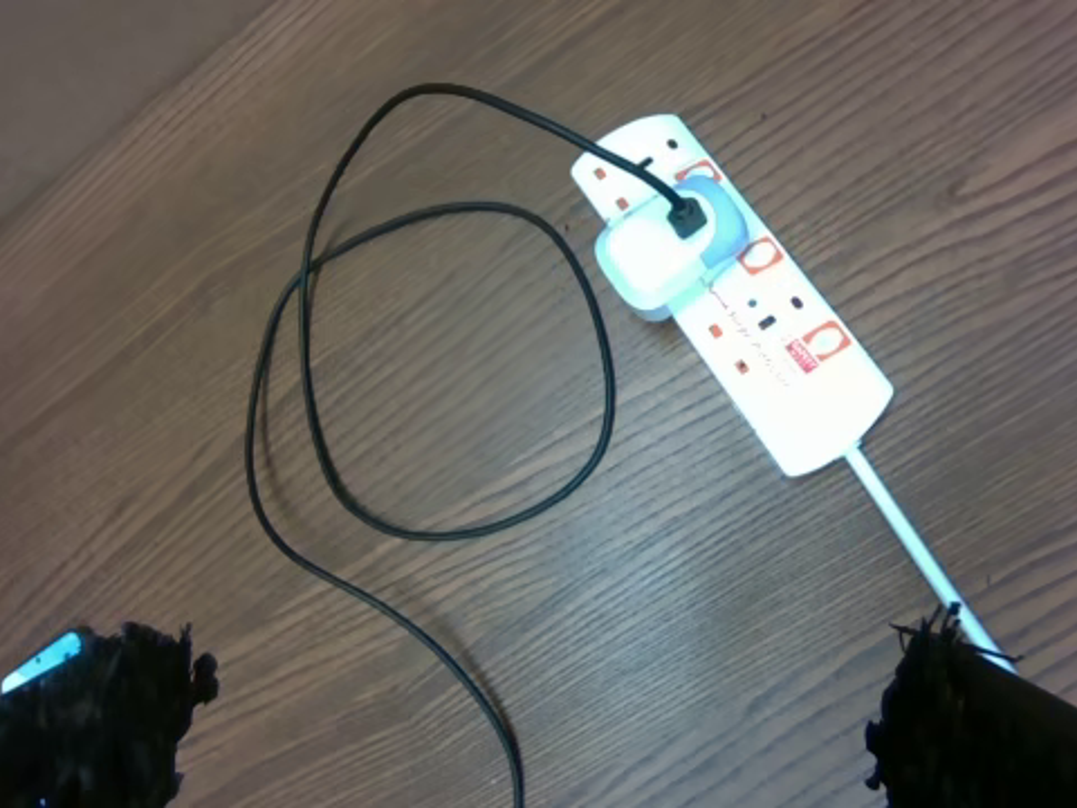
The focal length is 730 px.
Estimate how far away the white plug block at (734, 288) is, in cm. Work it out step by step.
True span: about 6.5 cm
Endpoints: (684, 329), (785, 247)
Apparent span = sqrt((785 - 684)^2 + (329 - 247)^2) = 130 px
Depth = focal length * true span / apparent span = 730 * 6.5 / 130 = 36.5 cm
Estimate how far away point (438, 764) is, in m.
0.396
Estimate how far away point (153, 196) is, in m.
0.515
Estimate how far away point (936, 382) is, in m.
0.355
